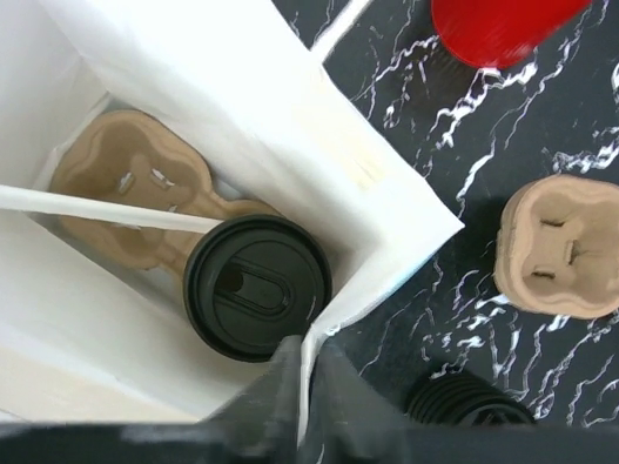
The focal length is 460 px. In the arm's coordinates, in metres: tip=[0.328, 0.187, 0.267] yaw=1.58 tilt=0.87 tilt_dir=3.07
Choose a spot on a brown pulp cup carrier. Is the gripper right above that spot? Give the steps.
Brown pulp cup carrier: pixel (583, 253)
Where the gripper would land: (293, 318)
Error right in the picture ~ 0.251 m
Error up in the picture ~ 0.043 m
Picture right, in the arm's axes = (cos(yaw), sin(yaw)) = (cos(1.58), sin(1.58)) = (-0.009, 1.000)
Picture up, in the arm's axes = (-sin(yaw), cos(yaw)) = (-1.000, -0.009)
Move = error right * picture right + error up * picture up = 0.251 * (-0.009, 1.000) + 0.043 * (-1.000, -0.009) = (-0.045, 0.251) m
Target = tip + move = (0.328, 0.187) + (-0.045, 0.251) = (0.283, 0.438) m
Length of the move = sqrt((-0.045)**2 + 0.251**2) = 0.255 m
Lined up (within 0.02 m)? 0.255 >= 0.02, so no
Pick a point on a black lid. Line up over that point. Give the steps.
Black lid: pixel (256, 290)
Where the gripper would land: (293, 318)
Error right in the picture ~ -0.021 m
Error up in the picture ~ 0.016 m
Picture right, in the arm's axes = (cos(yaw), sin(yaw)) = (cos(1.58), sin(1.58)) = (-0.009, 1.000)
Picture up, in the arm's axes = (-sin(yaw), cos(yaw)) = (-1.000, -0.009)
Move = error right * picture right + error up * picture up = -0.021 * (-0.009, 1.000) + 0.016 * (-1.000, -0.009) = (-0.016, -0.021) m
Target = tip + move = (0.328, 0.187) + (-0.016, -0.021) = (0.312, 0.166) m
Length of the move = sqrt((-0.016)**2 + (-0.021)**2) = 0.026 m
Already lined up (within 0.02 m)? 0.026 >= 0.02, so no
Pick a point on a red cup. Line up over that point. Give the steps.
Red cup: pixel (486, 32)
Where the gripper would land: (293, 318)
Error right in the picture ~ 0.158 m
Error up in the picture ~ 0.217 m
Picture right, in the arm's axes = (cos(yaw), sin(yaw)) = (cos(1.58), sin(1.58)) = (-0.009, 1.000)
Picture up, in the arm's axes = (-sin(yaw), cos(yaw)) = (-1.000, -0.009)
Move = error right * picture right + error up * picture up = 0.158 * (-0.009, 1.000) + 0.217 * (-1.000, -0.009) = (-0.218, 0.156) m
Target = tip + move = (0.328, 0.187) + (-0.218, 0.156) = (0.110, 0.343) m
Length of the move = sqrt((-0.218)**2 + 0.156**2) = 0.268 m
Already lined up (within 0.02 m)? 0.268 >= 0.02, so no
